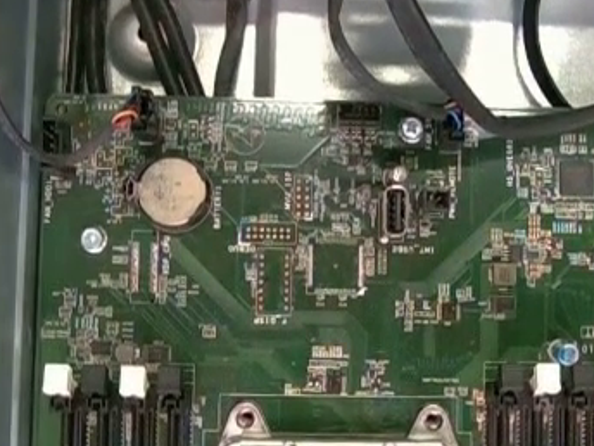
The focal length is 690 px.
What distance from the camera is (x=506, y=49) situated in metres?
0.227

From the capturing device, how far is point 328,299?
0.670ft

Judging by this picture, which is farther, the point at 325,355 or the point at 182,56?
the point at 182,56

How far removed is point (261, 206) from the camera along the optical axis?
8.21 inches

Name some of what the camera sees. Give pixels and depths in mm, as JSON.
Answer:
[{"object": "green board", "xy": [365, 275], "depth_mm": 205}]

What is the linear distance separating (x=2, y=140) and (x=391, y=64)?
0.120 metres

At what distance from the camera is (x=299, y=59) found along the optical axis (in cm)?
22.9

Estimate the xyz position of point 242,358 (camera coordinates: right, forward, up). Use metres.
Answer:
(-0.016, 0.203, -0.040)

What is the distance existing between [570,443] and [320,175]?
109 mm

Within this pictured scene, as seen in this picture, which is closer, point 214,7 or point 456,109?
point 456,109

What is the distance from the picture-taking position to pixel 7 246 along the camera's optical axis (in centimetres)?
19.5

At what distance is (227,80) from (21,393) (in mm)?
113

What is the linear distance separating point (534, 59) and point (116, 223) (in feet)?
0.457

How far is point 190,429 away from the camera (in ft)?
0.653

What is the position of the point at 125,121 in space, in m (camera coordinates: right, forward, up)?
(-0.046, 0.192, 0.027)

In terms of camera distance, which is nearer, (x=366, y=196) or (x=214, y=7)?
(x=366, y=196)

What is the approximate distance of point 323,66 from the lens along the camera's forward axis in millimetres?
228

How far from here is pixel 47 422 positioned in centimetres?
19.9
